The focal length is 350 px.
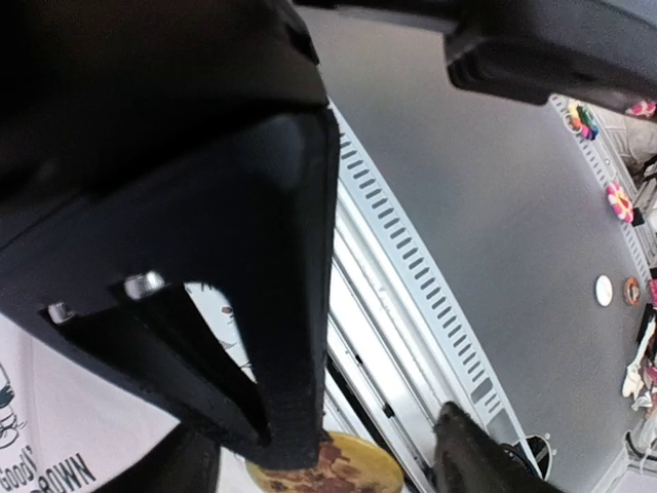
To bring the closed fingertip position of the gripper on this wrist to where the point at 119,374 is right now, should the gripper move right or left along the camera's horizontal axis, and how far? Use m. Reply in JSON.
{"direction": "left", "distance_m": 0.040}

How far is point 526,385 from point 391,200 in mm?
253

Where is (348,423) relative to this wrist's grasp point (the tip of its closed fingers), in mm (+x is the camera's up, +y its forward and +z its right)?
(-108, 187, 20)

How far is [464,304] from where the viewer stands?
1.061 feet

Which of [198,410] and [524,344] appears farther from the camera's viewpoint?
[524,344]

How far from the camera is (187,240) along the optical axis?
35 mm

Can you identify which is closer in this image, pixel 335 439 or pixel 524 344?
pixel 335 439

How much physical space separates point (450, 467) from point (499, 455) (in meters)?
0.023

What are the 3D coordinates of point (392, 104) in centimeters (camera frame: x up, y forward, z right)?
(14.8, 35.4, 7.2)

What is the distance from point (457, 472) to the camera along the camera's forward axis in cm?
7.7

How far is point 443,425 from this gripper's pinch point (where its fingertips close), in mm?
34

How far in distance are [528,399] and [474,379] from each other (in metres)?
0.085

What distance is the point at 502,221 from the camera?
1.159ft

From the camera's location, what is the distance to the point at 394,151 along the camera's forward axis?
342 mm

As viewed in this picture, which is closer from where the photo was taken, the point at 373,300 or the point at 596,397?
the point at 373,300

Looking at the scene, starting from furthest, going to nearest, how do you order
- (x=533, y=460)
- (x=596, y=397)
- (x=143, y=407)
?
1. (x=596, y=397)
2. (x=533, y=460)
3. (x=143, y=407)

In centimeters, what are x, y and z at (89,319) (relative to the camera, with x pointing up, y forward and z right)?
(-1.5, 5.5, -4.5)

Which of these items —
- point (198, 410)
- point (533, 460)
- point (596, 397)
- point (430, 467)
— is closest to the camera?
point (198, 410)

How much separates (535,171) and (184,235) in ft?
1.488

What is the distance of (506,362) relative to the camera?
1.052 feet

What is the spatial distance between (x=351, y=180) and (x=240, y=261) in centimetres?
29.6

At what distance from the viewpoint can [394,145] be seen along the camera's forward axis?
0.344m

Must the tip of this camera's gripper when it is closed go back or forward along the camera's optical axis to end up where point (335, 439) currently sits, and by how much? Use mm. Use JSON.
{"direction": "back", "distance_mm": 22}

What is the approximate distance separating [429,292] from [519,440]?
0.211 meters

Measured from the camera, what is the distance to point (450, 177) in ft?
1.148

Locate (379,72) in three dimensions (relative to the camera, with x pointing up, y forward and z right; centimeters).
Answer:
(19.0, 36.1, 6.0)

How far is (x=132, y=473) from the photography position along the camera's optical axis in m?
0.054
